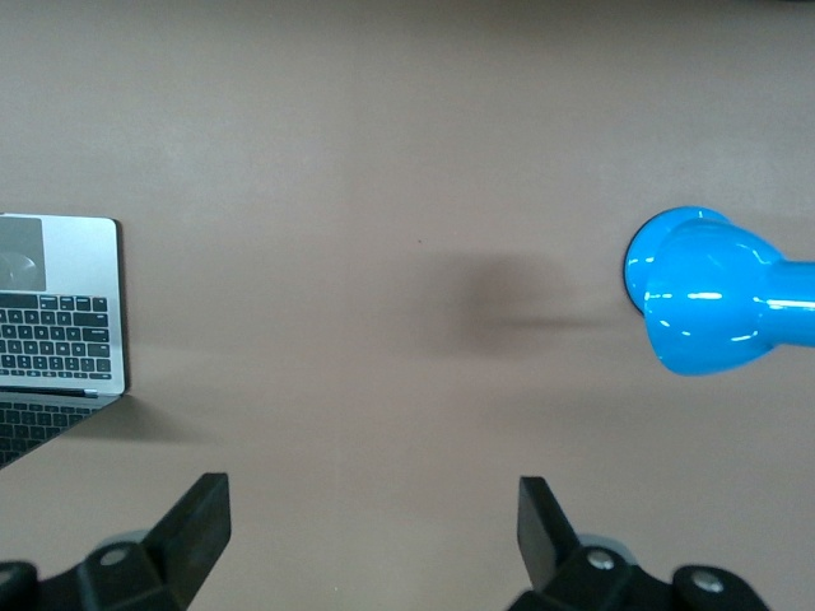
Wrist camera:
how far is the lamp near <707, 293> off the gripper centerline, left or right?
21.4 centimetres right.
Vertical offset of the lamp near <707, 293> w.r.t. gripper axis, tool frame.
The lamp near <707, 293> is 4.9 centimetres up.
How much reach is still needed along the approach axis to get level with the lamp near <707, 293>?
17.3 centimetres forward.
